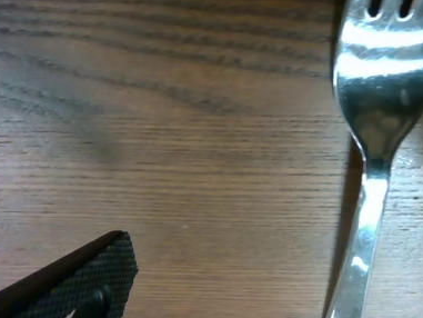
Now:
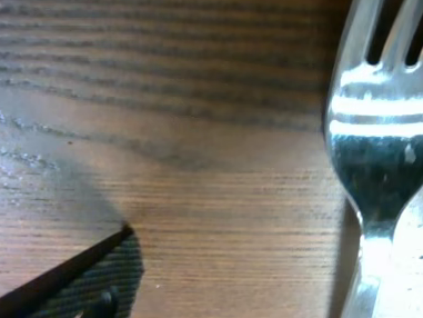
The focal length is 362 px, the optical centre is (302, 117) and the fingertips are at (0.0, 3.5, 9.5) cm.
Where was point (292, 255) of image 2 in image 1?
[304, 196]
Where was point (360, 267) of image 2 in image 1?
[361, 205]
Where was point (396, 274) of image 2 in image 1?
[393, 213]
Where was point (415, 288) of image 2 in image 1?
[410, 228]
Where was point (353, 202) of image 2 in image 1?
[356, 139]
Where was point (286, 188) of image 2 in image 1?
[300, 131]
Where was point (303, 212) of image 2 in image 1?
[314, 154]
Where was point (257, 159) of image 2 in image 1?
[275, 104]
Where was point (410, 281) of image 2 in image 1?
[405, 222]
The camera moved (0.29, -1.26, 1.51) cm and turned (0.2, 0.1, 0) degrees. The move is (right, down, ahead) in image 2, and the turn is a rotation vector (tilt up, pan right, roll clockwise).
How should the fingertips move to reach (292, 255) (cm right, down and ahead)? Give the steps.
In image 1: (304, 196)
Lens distortion: small
Without the rotation = (304, 196) rotated by (-0.2, -0.1, 0) degrees = (303, 197)
Disparity in y = 197 - 255 = -58 px
Pixels from centre = 197 - 117 = 80 px
Depth = (focal length * move down - pixels from centre * move ahead) / disparity = (362 * (-1.26) - 80 * 1.51) / (-58) = (-456.12 - 120.8) / (-58) = -576.92 / (-58) = 9.9 cm
Right of the camera = (x - centre x) * depth / focal length = (292 - 302) * 9.9 / 362 = -0.3 cm
Down from the camera = (y - centre y) * depth / focal length = (255 - 117) * 9.9 / 362 = 3.8 cm
Offset = (right, down, depth) - fingertips = (-0.3, 3.8, 9.9) - (0.0, 3.5, 9.5) = (-0.3, 0.3, 0.4) cm
Between the fingers? yes
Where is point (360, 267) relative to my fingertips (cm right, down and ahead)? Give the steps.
In image 1: (361, 205)
Lens distortion: small
Without the rotation = (361, 205) rotated by (-0.2, -0.1, 0) degrees = (360, 206)
Disparity in y = 206 - 267 = -61 px
Pixels from centre = 206 - 117 = 89 px
Depth = (focal length * move down - pixels from centre * move ahead) / disparity = (362 * (-1.26) - 89 * 1.51) / (-61) = (-456.12 - 134.39) / (-61) = -590.51 / (-61) = 9.7 cm
Right of the camera = (x - centre x) * depth / focal length = (360 - 302) * 9.7 / 362 = 1.6 cm
Down from the camera = (y - centre y) * depth / focal length = (267 - 117) * 9.7 / 362 = 4.0 cm
Offset = (right, down, depth) - fingertips = (1.6, 4.0, 9.7) - (0.0, 3.5, 9.5) = (1.6, 0.5, 0.2) cm
Between the fingers? yes
